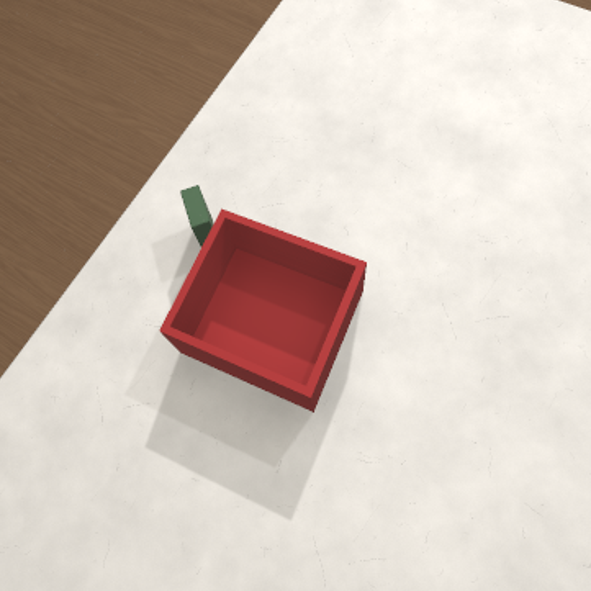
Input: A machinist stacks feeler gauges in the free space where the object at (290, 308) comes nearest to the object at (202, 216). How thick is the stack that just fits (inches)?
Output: 0.2
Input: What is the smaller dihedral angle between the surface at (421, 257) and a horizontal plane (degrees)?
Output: 0
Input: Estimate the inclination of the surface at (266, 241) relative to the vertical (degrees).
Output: 1
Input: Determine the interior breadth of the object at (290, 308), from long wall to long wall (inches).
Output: 4.3
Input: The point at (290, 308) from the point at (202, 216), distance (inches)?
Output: 4.8
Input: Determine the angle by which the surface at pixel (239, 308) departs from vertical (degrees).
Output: 90
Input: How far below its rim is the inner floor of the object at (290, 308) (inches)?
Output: 2.8
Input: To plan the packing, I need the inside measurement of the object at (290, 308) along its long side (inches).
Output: 4.8
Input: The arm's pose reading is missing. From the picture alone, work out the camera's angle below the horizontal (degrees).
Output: 72
